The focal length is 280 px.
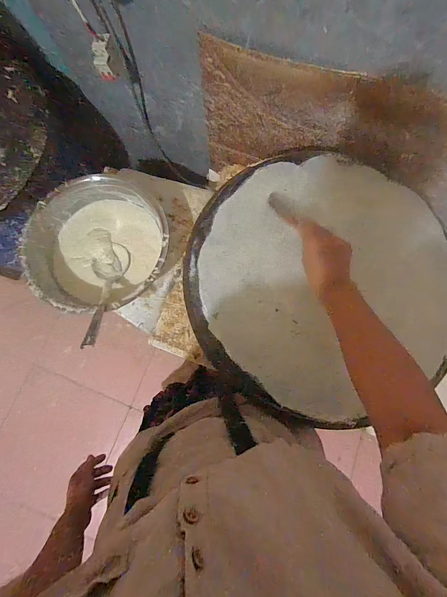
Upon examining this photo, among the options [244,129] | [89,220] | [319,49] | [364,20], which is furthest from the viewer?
[89,220]

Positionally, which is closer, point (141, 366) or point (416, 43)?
point (416, 43)

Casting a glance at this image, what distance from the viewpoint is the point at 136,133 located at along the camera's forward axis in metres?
0.911

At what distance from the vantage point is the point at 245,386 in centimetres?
52.7

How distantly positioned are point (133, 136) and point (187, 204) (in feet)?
1.013

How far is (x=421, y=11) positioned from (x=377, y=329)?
0.492 m

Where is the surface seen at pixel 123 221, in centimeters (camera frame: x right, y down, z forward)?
(-30.4, -23.7, 83.7)

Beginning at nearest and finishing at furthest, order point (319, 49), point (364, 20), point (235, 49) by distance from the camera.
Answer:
point (364, 20)
point (319, 49)
point (235, 49)

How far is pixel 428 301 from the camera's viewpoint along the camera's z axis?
55.5 centimetres

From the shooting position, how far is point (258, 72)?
0.559 m

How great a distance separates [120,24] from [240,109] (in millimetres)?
325

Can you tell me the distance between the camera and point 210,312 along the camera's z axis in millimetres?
558

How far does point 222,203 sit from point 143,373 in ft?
3.484

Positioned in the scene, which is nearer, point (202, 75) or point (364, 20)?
point (364, 20)

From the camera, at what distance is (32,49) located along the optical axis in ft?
2.221

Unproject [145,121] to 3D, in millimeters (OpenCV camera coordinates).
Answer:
(-256, -581, 862)

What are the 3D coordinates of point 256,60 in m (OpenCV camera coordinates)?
(0.068, -0.497, 0.535)

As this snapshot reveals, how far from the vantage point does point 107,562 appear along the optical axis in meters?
0.241

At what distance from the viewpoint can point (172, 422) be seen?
55.7cm

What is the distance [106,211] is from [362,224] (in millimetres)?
710

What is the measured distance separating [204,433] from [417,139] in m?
0.742

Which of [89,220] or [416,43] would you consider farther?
[89,220]

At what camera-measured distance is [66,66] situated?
2.490 feet
